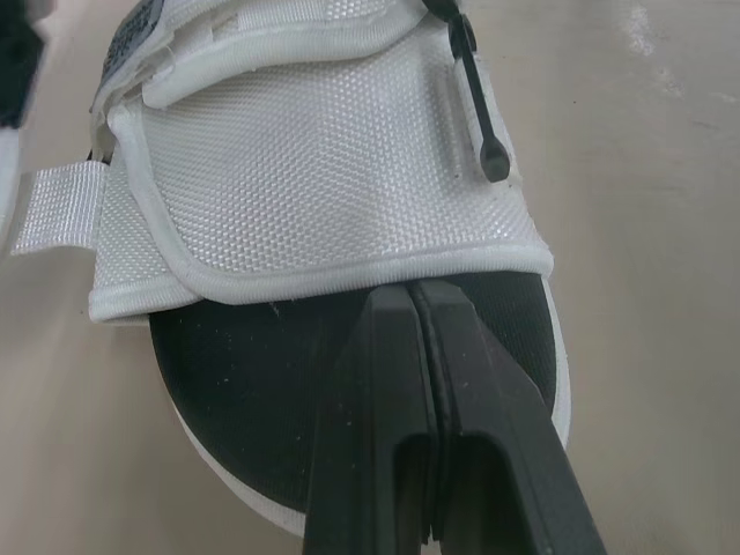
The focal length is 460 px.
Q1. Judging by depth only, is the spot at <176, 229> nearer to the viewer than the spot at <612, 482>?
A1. no

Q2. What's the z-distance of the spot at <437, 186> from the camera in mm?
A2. around 99 millimetres

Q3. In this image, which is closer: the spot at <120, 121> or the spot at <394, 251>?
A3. the spot at <394, 251>

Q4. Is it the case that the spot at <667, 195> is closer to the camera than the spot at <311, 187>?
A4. no

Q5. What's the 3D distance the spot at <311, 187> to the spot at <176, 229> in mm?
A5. around 37 millimetres

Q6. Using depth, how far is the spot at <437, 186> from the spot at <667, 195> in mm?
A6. around 76 millimetres

